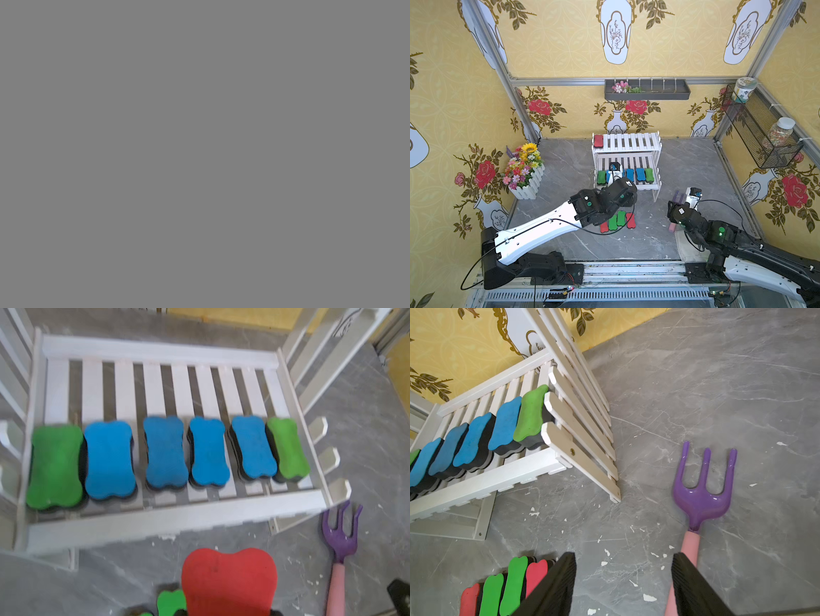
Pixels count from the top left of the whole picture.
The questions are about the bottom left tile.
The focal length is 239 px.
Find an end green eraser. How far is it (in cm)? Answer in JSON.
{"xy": [287, 447], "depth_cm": 26.1}
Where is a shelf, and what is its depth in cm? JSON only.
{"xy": [175, 517], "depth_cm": 21.5}
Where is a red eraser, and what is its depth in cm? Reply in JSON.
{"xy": [228, 577], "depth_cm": 9.3}
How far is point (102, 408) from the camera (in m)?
0.25
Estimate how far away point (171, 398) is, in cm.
29.4
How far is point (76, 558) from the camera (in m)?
0.30
